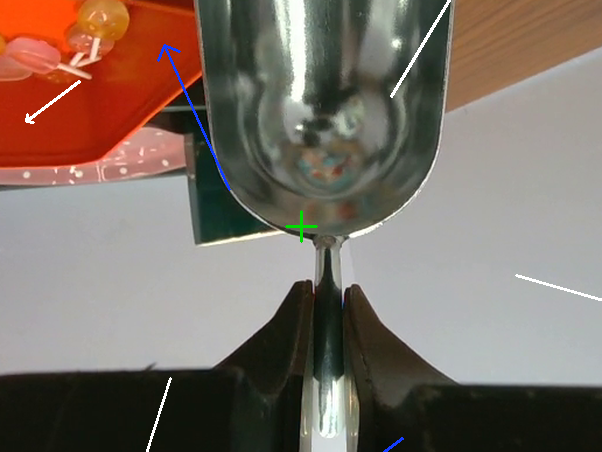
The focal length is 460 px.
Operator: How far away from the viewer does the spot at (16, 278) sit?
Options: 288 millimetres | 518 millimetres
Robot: 518 millimetres
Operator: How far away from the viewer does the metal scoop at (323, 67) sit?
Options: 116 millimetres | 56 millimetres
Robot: 116 millimetres
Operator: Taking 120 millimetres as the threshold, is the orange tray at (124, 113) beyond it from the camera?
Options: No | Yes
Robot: Yes
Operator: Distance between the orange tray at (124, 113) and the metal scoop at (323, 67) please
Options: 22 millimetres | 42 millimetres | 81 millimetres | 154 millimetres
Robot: 154 millimetres
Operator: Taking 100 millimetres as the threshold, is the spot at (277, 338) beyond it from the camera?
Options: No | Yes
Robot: No
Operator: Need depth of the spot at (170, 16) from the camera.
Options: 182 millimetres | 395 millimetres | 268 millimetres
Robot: 182 millimetres
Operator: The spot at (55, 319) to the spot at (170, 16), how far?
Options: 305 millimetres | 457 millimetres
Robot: 457 millimetres
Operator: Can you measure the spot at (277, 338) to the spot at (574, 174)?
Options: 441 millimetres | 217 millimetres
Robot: 441 millimetres
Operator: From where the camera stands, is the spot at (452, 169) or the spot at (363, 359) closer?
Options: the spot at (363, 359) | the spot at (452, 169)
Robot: the spot at (363, 359)
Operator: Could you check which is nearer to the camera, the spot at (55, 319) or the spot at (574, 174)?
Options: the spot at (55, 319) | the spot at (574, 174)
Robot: the spot at (574, 174)
